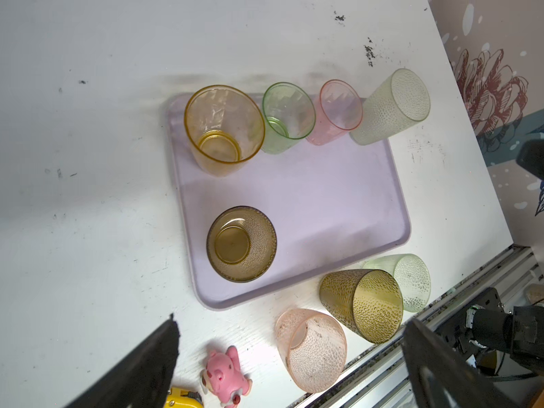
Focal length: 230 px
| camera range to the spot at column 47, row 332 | 25.2 centimeters |
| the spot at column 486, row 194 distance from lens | 52.2 centimeters |
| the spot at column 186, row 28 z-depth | 35.0 centimeters |
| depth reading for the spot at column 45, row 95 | 28.3 centimeters |
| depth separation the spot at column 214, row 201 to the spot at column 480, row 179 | 20.4 centimeters |
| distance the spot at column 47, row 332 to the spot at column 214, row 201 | 20.3 centimeters |
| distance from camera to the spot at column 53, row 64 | 29.1 centimeters |
